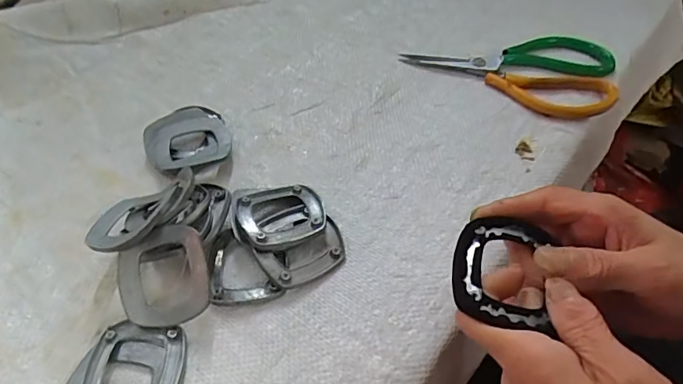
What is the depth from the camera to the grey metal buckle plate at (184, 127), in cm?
40.3
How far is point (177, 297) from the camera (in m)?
0.296
